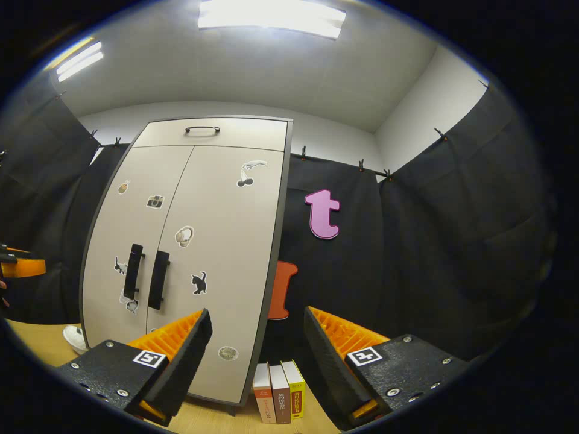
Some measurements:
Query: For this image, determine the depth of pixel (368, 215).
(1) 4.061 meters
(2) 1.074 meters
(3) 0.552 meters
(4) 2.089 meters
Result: (2) 1.074 meters
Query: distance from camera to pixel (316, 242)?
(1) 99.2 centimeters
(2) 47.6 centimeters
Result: (1) 99.2 centimeters
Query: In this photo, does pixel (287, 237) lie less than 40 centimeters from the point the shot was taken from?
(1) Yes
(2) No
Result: (2) No
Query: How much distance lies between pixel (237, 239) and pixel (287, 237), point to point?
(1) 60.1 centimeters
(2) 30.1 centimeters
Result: (1) 60.1 centimeters
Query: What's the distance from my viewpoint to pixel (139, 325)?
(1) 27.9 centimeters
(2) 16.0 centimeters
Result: (1) 27.9 centimeters
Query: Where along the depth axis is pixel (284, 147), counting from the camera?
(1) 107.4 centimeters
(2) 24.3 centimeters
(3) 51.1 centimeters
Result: (3) 51.1 centimeters
